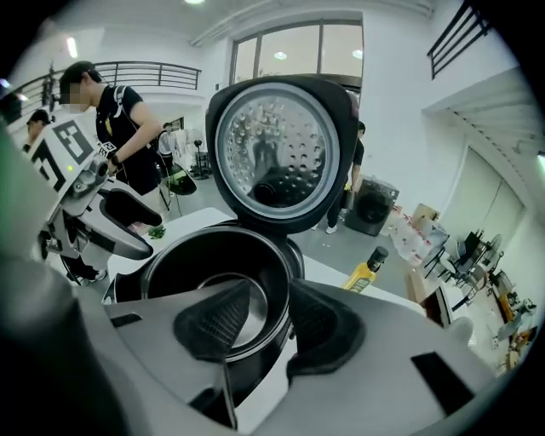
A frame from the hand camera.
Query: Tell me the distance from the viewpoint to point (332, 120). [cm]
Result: 12.9 centimetres
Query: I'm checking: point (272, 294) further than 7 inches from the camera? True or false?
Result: true
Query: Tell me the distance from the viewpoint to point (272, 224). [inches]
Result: 10.3 inches
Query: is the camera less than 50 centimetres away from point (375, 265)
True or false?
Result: true
